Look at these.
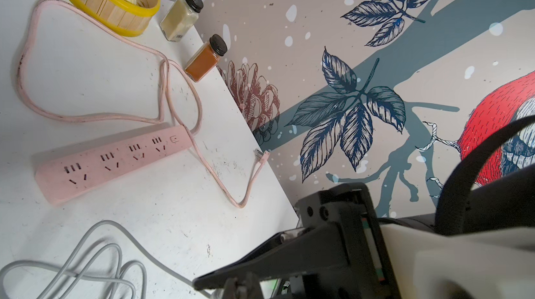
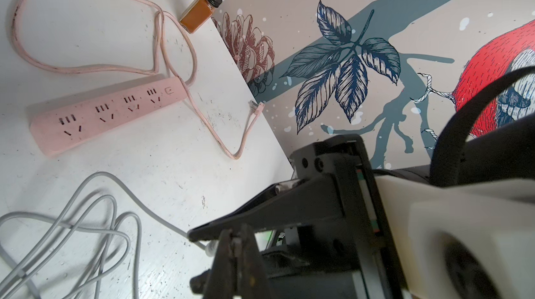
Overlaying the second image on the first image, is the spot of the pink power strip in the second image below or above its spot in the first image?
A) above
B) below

A) above

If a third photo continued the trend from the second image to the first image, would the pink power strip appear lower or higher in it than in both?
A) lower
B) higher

A) lower

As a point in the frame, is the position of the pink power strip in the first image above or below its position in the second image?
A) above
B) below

B) below

